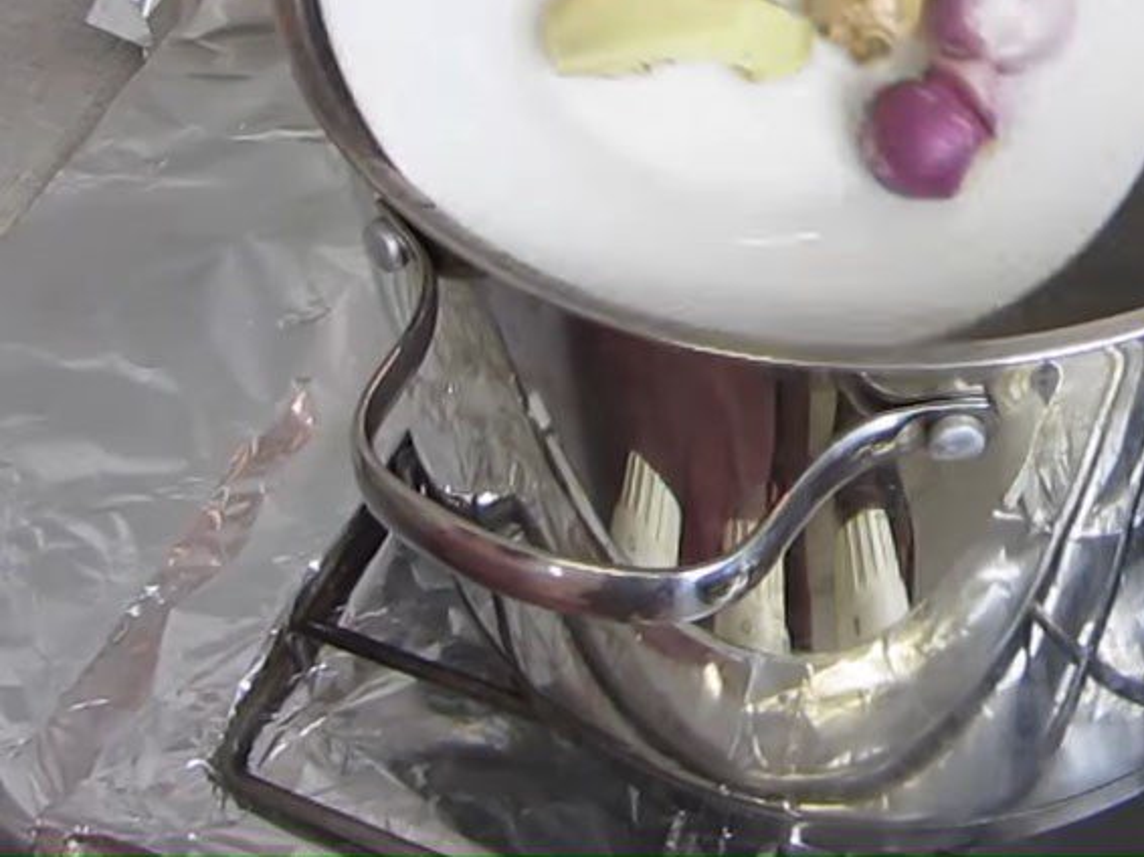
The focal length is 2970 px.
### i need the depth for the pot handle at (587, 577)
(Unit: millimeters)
605mm.

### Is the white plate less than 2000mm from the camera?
Yes.

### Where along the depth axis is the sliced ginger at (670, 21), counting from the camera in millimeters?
695mm.

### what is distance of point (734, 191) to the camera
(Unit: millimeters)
707mm.

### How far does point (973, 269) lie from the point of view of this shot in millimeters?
693mm.

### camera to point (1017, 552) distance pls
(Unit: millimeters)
646mm.

